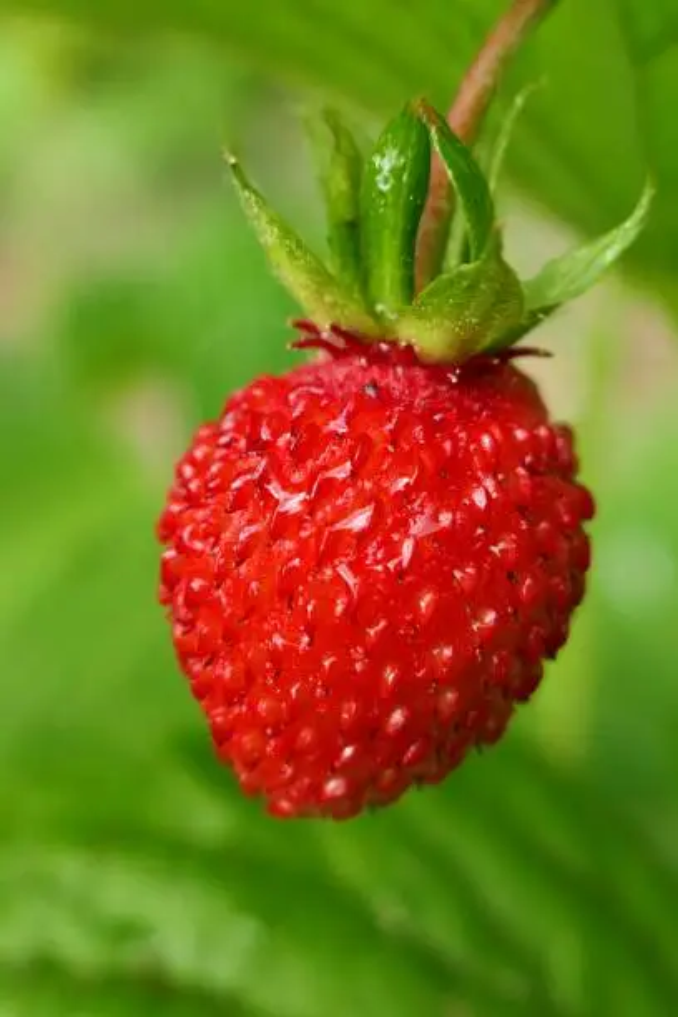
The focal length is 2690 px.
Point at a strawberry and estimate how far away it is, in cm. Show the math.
Pixel: (379, 504)
Edge pixels: (324, 813), (444, 125)
Span in pixels = sqrt((444 - 324)^2 + (813 - 125)^2) = 698 px
True span ≈ 2.2 cm
Distance = focal length * true span / span in pixels = 2690 * 2.2 / 698 = 8.5 cm
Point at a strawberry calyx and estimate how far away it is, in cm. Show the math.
Pixel: (391, 246)
Edge pixels: (241, 203), (590, 286)
Span in pixels = sqrt((590 - 241)^2 + (286 - 203)^2) = 359 px
True span ≈ 1.1 cm
Distance = focal length * true span / span in pixels = 2690 * 1.1 / 359 = 8.2 cm
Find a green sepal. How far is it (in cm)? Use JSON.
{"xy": [394, 211], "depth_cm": 8.4}
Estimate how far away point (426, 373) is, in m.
0.087
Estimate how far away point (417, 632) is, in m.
0.084
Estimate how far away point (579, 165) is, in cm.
10.1
